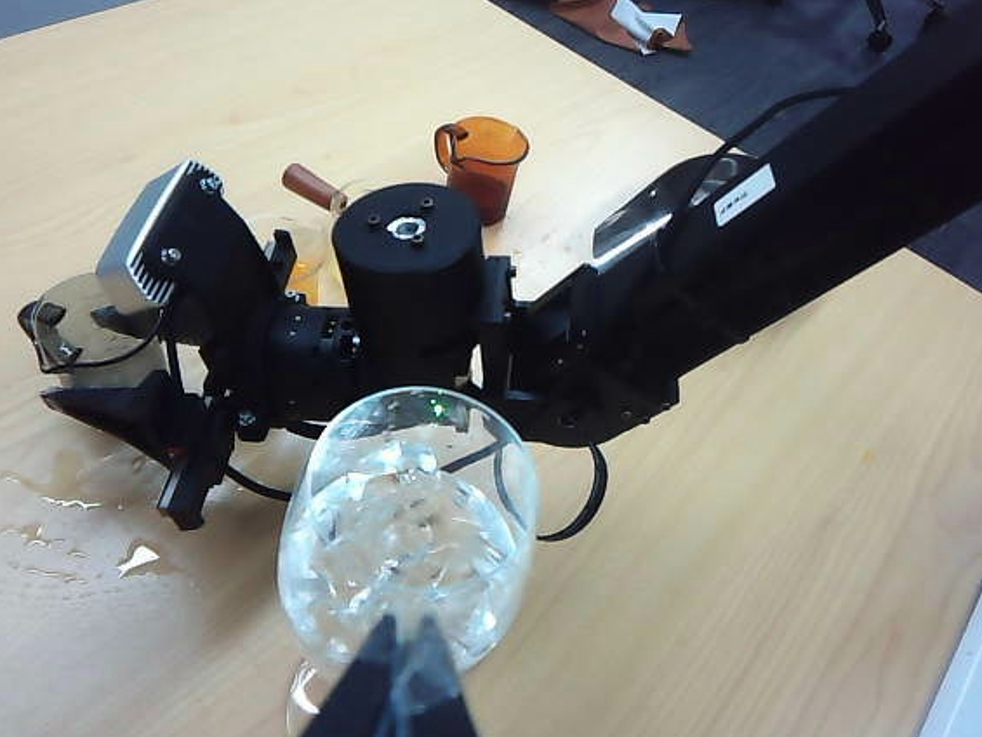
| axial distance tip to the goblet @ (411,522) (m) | 0.113 |
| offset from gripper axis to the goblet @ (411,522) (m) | left 0.013 / down 0.084 |
